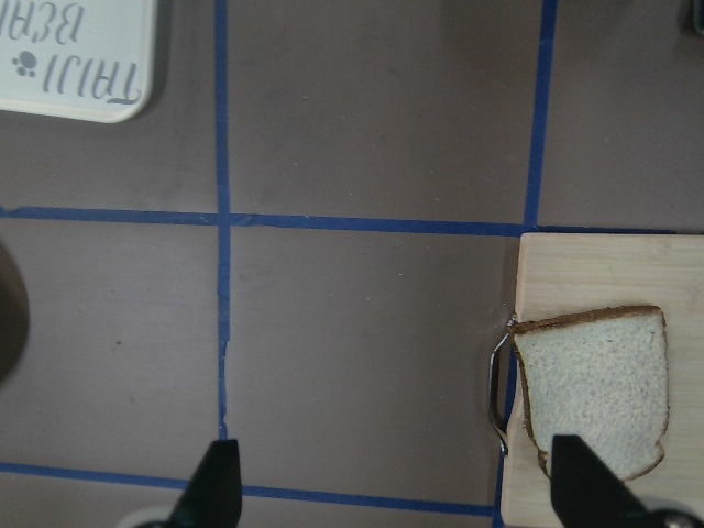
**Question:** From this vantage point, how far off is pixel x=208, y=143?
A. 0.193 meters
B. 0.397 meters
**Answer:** B

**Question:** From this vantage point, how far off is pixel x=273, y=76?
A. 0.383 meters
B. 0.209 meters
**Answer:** A

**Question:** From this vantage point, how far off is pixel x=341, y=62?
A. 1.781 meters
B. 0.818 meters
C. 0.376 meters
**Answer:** C

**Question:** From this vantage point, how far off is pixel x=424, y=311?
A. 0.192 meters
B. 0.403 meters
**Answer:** B

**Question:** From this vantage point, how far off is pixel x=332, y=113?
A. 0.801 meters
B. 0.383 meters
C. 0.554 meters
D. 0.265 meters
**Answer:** B

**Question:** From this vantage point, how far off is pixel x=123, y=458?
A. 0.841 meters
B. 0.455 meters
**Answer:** B

